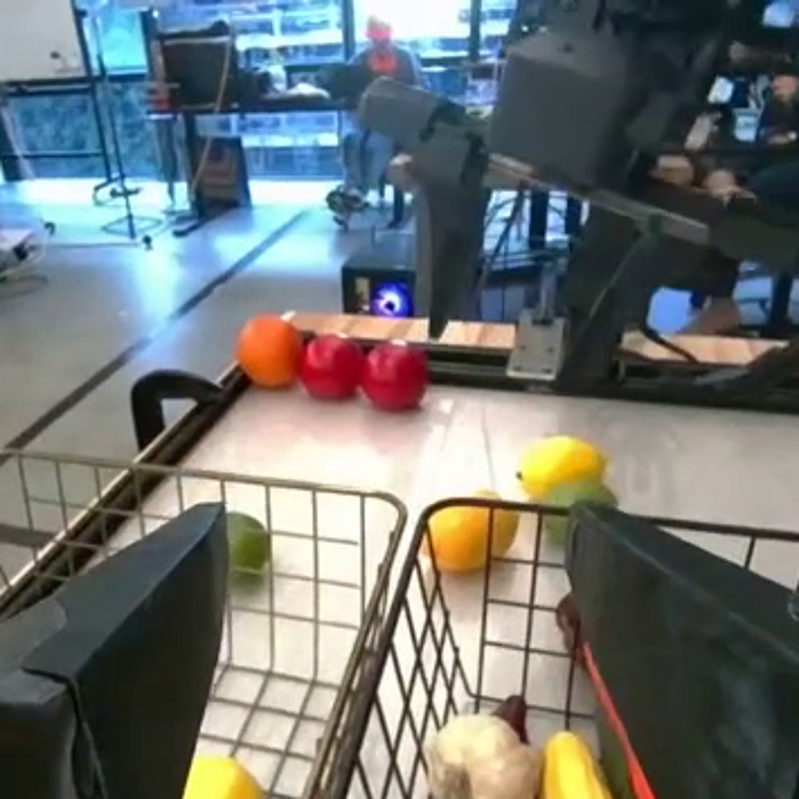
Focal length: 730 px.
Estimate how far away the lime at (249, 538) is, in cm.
52.1
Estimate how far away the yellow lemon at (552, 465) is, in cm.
56.3
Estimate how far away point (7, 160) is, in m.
4.99
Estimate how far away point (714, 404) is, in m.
0.72
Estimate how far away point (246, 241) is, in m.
4.25
